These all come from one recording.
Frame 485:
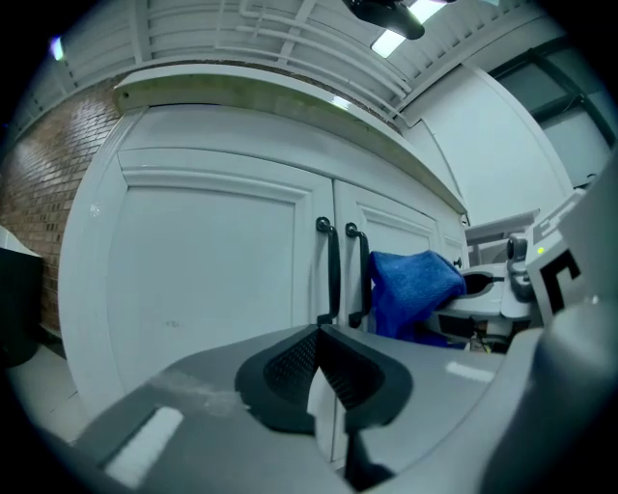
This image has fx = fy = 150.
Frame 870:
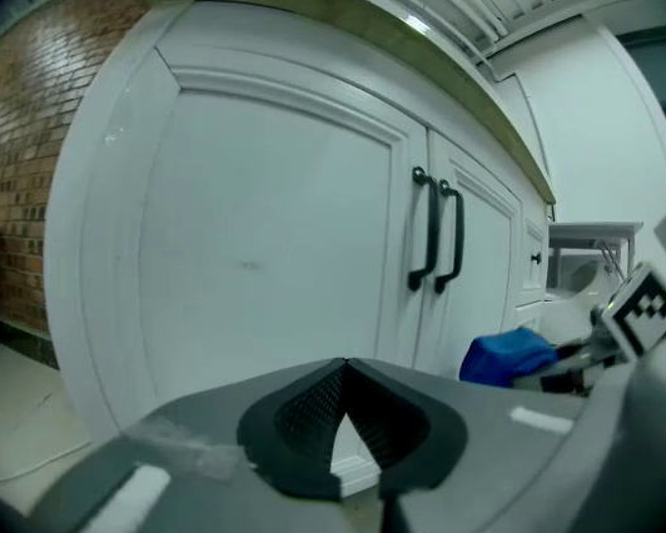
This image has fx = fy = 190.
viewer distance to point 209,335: 11.6cm
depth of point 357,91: 13.9cm
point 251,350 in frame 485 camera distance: 6.0cm
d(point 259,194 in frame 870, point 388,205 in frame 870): 10.9cm
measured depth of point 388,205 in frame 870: 16.3cm
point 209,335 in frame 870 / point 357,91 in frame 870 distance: 24.0cm
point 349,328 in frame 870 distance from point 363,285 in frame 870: 3.8cm
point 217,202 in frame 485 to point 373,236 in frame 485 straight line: 19.2cm
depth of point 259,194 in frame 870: 12.3cm
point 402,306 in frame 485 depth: 9.4cm
